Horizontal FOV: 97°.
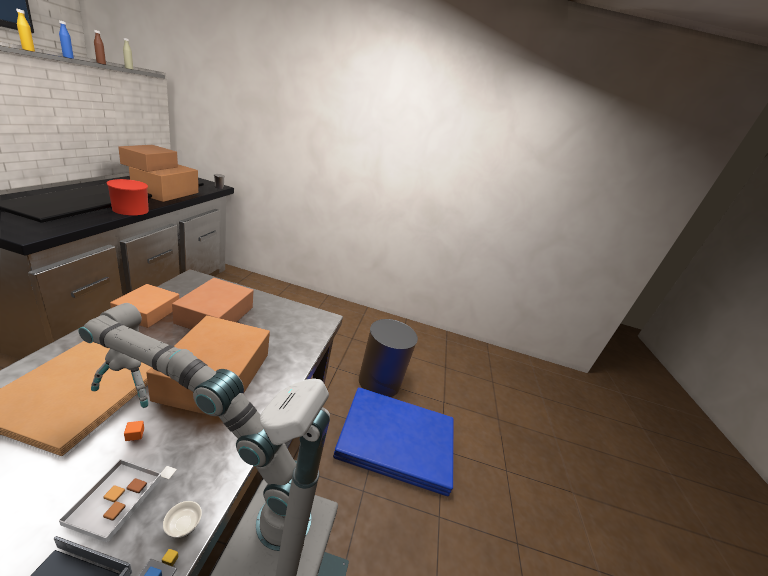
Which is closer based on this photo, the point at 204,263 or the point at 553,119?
the point at 553,119

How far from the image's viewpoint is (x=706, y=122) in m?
2.797

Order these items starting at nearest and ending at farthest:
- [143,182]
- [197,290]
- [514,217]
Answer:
[197,290] < [143,182] < [514,217]

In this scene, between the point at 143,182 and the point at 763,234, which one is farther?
the point at 763,234

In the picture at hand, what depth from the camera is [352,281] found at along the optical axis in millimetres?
4039

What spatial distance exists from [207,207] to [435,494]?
3.289 metres

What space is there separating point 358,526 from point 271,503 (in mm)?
1284

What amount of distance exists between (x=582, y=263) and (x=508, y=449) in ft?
6.547

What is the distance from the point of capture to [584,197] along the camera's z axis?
3199 mm

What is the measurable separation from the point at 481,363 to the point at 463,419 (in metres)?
0.907

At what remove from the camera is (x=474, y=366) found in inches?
141.05

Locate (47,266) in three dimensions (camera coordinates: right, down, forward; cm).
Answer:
(-207.9, -13.3, 209.5)

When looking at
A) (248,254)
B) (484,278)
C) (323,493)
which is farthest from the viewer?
(248,254)

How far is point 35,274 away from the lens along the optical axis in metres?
2.010

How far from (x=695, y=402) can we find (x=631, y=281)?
1866mm

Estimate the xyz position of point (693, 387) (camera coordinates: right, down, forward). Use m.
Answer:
(3.689, 1.186, 4.041)

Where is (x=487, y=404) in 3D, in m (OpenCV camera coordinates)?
(0.953, 1.072, 3.121)

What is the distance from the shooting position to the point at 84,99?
2.683m

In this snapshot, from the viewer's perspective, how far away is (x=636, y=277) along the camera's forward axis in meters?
3.416

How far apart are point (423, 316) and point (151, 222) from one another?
284.6 centimetres

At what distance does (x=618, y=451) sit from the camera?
2.980m

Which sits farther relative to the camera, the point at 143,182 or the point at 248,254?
the point at 248,254

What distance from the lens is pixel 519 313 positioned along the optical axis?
3.815m
